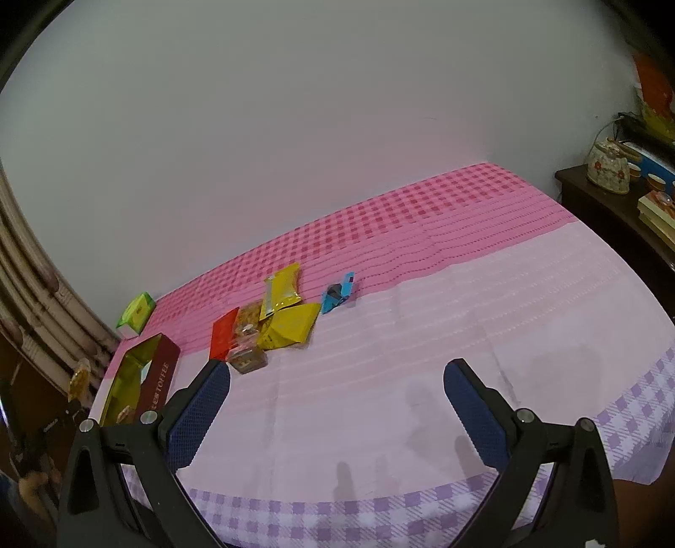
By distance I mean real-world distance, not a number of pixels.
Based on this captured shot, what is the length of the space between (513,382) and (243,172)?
58.7 centimetres

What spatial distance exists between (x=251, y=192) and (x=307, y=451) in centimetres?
51.7

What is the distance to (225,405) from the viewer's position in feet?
0.97

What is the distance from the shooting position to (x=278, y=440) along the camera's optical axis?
0.23 m

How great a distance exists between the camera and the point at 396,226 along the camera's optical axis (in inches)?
16.87

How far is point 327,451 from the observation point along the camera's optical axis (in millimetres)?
208

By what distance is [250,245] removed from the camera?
0.62m

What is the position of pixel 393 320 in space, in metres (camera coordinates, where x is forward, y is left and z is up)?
(0.292, -0.066, -0.039)

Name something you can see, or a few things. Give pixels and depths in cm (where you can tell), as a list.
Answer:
- tin [135, 380]: 43.0 cm
- teapot [610, 167]

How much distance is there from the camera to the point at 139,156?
0.44m

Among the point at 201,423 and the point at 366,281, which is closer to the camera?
the point at 201,423

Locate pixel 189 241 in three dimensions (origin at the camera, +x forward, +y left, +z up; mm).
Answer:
(602, 388, 119)

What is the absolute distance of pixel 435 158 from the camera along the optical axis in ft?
1.60

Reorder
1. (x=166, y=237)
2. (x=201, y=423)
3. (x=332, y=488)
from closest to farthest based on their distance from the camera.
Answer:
(x=201, y=423), (x=332, y=488), (x=166, y=237)

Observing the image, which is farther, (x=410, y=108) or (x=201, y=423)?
(x=410, y=108)

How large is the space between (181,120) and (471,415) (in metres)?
0.65

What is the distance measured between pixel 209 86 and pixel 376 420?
2.066ft

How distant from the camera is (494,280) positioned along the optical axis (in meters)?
0.27
